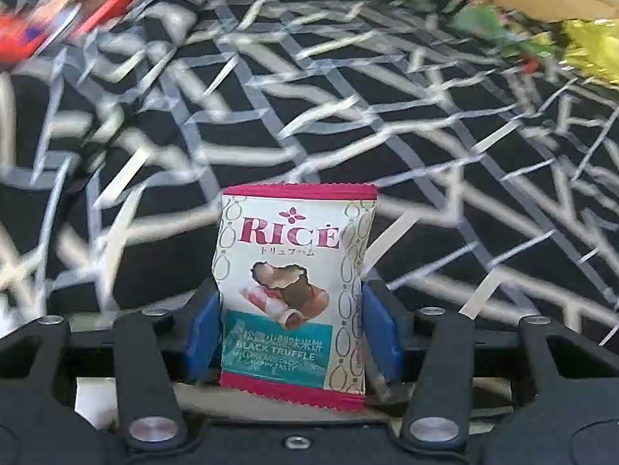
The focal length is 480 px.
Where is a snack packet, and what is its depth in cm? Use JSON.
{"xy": [276, 351], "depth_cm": 12.6}
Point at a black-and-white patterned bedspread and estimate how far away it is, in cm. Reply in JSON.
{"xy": [515, 183], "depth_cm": 36.2}
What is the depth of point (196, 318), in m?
0.109
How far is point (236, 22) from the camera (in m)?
0.518
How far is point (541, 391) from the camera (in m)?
0.063
